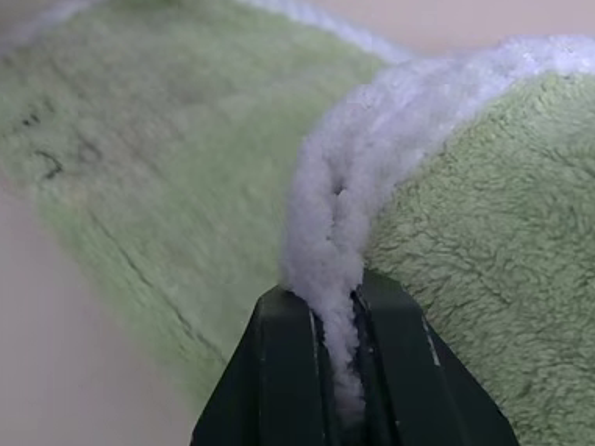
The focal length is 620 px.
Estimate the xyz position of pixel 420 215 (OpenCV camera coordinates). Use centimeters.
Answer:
(2.0, -0.1, 10.2)

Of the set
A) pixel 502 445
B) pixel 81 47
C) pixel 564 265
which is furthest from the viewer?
pixel 81 47

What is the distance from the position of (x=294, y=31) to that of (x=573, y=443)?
18.2 centimetres

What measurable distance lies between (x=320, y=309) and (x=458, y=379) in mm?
19

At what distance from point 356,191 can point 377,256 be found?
0.043ft

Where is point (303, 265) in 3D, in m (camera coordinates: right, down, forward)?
(0.001, 0.006, 0.083)

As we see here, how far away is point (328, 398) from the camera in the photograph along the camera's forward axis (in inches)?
2.58

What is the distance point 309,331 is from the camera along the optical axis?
7.3 centimetres

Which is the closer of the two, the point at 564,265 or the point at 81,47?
the point at 564,265

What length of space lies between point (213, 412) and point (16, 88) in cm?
20.9

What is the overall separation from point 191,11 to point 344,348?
0.206 metres

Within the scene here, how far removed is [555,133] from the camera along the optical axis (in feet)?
0.353

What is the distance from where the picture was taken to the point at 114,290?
0.159 metres

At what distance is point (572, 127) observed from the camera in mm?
108

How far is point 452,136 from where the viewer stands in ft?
0.355

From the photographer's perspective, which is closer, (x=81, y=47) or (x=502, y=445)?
(x=502, y=445)

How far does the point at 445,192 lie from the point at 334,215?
0.025 m

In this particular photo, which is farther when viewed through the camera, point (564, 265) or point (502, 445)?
point (564, 265)

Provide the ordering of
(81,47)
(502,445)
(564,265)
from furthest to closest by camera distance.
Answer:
(81,47), (564,265), (502,445)

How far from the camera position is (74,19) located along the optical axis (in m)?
0.260

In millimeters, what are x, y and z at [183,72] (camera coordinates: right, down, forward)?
(-41, -54, 222)

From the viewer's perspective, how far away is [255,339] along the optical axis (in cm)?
7.3

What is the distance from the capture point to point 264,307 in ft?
0.252
